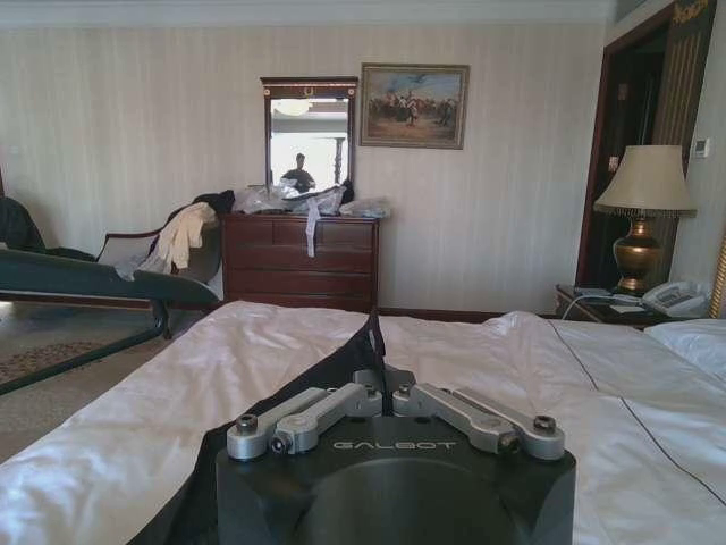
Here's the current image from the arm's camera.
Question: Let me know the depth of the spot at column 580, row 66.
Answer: 3.26 metres.

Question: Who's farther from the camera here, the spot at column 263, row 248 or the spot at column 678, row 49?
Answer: The spot at column 263, row 248.

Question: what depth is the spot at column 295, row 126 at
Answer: 3.50 metres.

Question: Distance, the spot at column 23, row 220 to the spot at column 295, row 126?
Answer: 2.23 metres.

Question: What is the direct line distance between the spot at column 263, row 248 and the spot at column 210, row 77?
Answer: 1.49 metres.

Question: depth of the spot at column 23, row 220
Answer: 3.40 metres.

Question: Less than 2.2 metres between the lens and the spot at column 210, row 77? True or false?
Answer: False.

